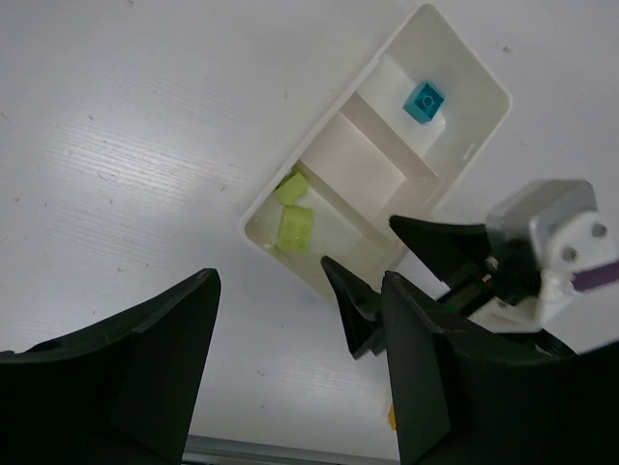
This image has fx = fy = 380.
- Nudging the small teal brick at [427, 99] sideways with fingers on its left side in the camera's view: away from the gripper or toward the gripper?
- away from the gripper
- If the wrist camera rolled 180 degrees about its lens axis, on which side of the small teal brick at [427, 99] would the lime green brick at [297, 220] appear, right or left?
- right
